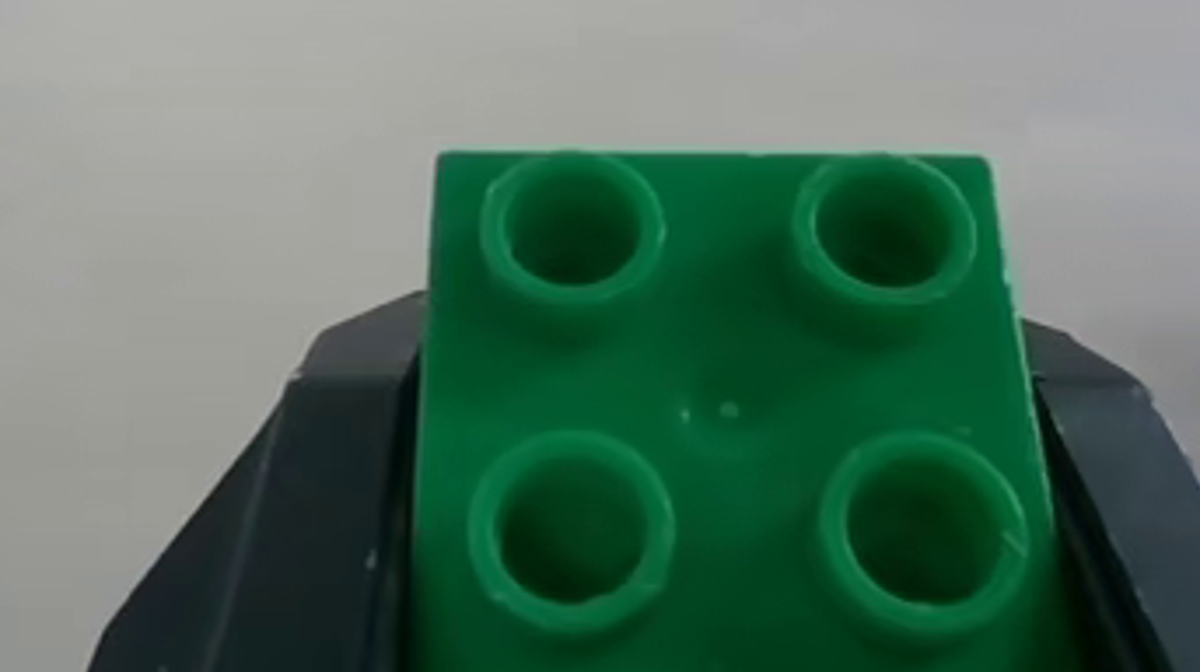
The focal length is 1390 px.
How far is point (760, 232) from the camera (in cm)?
7.7
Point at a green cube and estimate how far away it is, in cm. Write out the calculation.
Pixel: (725, 460)
Opposite edges: (414, 497), (1051, 497)
Apparent size = 1051 - 414 = 637 px
True size ~ 3.3 cm
Depth = focal length * true size / apparent size = 1390 * 3.3 / 637 = 7.2 cm
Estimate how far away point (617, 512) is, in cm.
7.0
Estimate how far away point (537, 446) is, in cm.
6.9
